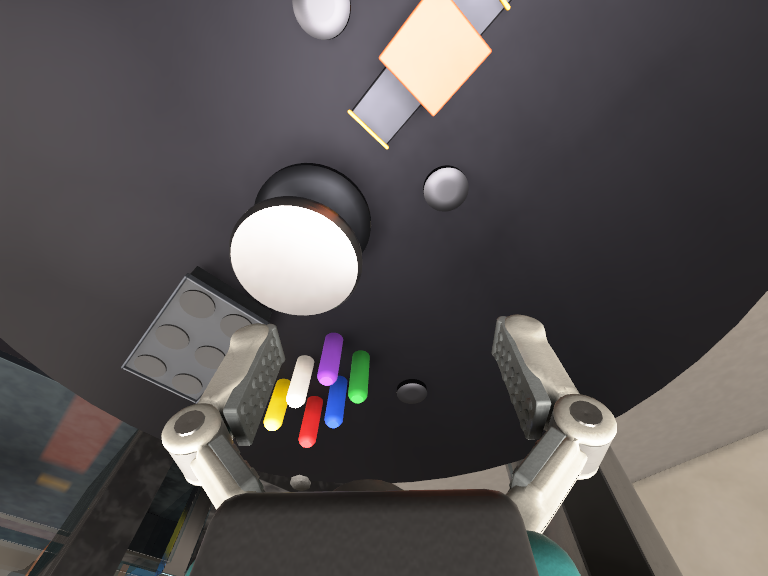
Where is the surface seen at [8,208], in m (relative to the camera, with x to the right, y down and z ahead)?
(-0.467, -0.099, 0.446)

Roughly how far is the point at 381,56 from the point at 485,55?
0.293ft

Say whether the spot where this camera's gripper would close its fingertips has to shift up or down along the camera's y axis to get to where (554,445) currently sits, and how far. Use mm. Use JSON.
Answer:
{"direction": "down", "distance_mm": 17}

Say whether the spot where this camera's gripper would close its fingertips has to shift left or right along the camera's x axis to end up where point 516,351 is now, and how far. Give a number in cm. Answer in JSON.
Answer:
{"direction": "right", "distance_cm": 3.6}

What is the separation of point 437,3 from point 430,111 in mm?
79

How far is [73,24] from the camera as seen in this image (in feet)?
1.123

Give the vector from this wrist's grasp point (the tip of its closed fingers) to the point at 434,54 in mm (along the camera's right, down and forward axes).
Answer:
(43, -217, 189)

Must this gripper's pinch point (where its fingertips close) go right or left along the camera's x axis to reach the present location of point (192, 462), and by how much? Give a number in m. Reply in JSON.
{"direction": "left", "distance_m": 0.044}

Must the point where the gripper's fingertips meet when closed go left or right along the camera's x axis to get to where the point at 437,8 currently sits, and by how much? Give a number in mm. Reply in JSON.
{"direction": "right", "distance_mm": 43}

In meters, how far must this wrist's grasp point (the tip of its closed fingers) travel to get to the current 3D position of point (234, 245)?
0.277

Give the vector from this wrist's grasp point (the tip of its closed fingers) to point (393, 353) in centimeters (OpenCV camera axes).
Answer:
(1.4, 8.9, 45.8)

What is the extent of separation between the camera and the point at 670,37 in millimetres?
343

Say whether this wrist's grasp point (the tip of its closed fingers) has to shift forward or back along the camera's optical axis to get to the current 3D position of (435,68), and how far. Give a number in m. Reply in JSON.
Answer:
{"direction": "forward", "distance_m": 0.195}

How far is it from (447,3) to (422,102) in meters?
0.073

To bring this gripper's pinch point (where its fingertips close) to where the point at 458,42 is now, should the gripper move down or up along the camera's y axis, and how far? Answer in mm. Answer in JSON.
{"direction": "up", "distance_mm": 224}

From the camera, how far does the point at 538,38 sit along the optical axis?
345 millimetres

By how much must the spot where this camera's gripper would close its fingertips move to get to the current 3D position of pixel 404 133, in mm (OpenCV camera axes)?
(22, -185, 274)

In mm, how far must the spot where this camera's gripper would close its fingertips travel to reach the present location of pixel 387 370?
495

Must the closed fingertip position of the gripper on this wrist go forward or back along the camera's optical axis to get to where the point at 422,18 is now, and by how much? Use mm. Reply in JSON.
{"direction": "forward", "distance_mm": 175}

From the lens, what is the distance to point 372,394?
0.632 meters
